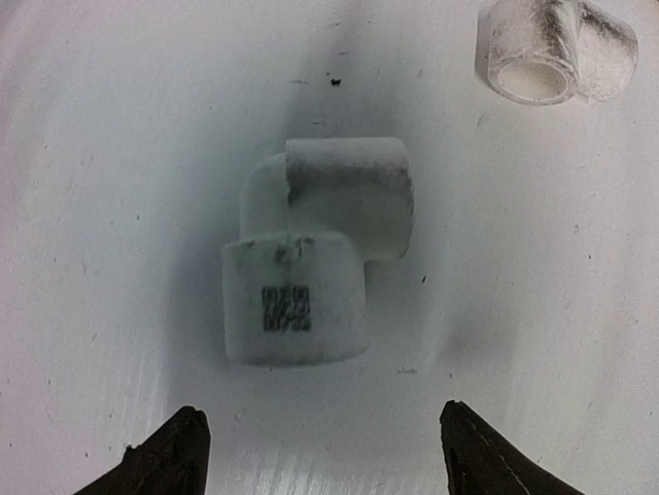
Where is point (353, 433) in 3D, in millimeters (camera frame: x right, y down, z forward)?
(10, 62, 107)

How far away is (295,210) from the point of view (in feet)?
0.257

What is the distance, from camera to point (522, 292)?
0.361 feet

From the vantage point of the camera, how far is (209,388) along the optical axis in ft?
0.356

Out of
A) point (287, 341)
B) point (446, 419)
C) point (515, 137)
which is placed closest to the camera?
point (287, 341)

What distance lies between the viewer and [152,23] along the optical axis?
0.121m

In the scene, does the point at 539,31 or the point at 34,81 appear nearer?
the point at 539,31

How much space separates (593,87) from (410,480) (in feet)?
0.522

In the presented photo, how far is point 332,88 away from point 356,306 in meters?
0.078

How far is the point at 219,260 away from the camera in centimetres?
11.2

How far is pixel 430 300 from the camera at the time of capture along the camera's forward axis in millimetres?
110

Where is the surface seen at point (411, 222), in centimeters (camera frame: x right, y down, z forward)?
(2.1, -0.6, 8.2)

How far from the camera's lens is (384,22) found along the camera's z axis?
119 millimetres

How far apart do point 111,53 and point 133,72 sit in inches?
0.79

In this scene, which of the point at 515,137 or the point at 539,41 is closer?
the point at 539,41

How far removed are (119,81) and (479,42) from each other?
148 millimetres

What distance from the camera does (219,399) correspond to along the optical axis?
0.108 meters

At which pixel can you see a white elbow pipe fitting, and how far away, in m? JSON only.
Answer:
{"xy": [318, 258], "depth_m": 0.076}
